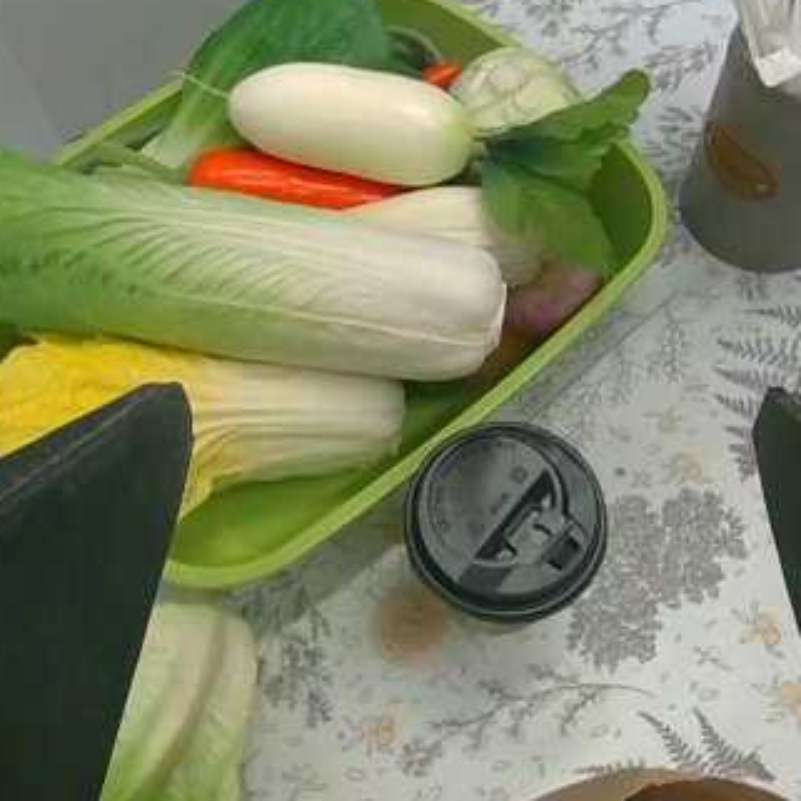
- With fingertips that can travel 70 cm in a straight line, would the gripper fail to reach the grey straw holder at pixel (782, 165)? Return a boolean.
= false
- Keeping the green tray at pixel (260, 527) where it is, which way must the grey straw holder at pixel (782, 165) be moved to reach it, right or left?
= left
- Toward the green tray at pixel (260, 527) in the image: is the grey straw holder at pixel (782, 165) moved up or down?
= down
